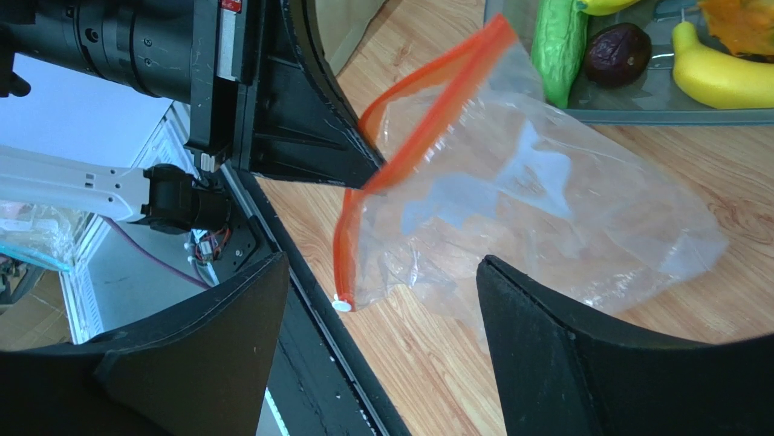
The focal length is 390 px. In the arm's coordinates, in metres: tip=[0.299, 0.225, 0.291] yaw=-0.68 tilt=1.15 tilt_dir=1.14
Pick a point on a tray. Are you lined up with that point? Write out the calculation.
Tray: at (626, 101)
Going straight down, the gripper lands at: (523, 282)
Gap right in the picture ≈ 0.107 m
Gap up in the picture ≈ 0.161 m
Picture right, in the arm's axes = (cos(yaw), sin(yaw)) = (cos(-0.68), sin(-0.68)) = (0.778, -0.629)
Picture up, in the arm's axes = (-sin(yaw), cos(yaw)) = (0.629, 0.778)
Move = gap right * picture right + gap up * picture up = 0.107 * (0.778, -0.629) + 0.161 * (0.629, 0.778) = (0.185, 0.058) m
New position = tip + move = (0.299, 0.225) + (0.185, 0.058) = (0.484, 0.283) m
Distance to move = sqrt(0.185^2 + 0.058^2) = 0.194 m
Lined up (within 0.02 m)? 0.194 >= 0.02, so no
